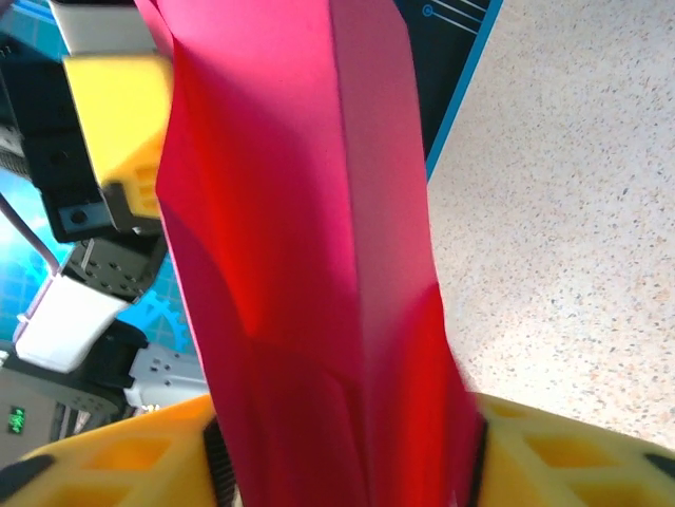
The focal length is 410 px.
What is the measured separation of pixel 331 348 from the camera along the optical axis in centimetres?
7.0

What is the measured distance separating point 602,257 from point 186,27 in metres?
0.35

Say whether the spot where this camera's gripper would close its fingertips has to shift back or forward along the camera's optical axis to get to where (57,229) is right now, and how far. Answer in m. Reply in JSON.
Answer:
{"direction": "forward", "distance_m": 0.071}

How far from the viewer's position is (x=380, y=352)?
0.236 ft

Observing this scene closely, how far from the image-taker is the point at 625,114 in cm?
34.4

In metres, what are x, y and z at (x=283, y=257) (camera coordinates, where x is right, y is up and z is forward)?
(-0.010, 0.000, 0.071)

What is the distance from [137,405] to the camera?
1.457ft

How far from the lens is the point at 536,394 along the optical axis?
350 millimetres

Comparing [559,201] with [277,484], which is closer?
[277,484]

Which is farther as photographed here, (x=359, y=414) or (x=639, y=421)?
(x=639, y=421)

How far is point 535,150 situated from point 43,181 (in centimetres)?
44.9

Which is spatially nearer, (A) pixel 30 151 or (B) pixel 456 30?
(A) pixel 30 151

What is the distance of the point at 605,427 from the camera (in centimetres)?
28.3

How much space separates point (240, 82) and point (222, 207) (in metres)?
0.02

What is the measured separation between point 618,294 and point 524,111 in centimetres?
27.6

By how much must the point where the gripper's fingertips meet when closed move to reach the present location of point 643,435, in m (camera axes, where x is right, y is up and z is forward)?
(0.191, -0.078, 0.165)

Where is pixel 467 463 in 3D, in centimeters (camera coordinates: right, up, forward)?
(2.4, -3.8, 7.6)

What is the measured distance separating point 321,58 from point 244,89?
0.048ft

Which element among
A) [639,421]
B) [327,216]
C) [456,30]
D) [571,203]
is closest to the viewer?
[327,216]

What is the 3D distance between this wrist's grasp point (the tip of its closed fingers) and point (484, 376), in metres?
0.37

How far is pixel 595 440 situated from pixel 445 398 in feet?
0.09

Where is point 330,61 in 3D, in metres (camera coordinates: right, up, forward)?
(-0.001, 0.030, 0.063)

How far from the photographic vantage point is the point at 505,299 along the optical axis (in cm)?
42.5

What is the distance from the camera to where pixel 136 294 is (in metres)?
0.30

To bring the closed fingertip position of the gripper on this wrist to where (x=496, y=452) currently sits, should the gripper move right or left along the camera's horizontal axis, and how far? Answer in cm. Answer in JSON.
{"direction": "right", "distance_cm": 2.4}

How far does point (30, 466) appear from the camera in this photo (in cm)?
6.0

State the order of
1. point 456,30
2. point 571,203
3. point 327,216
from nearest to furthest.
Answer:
1. point 327,216
2. point 571,203
3. point 456,30
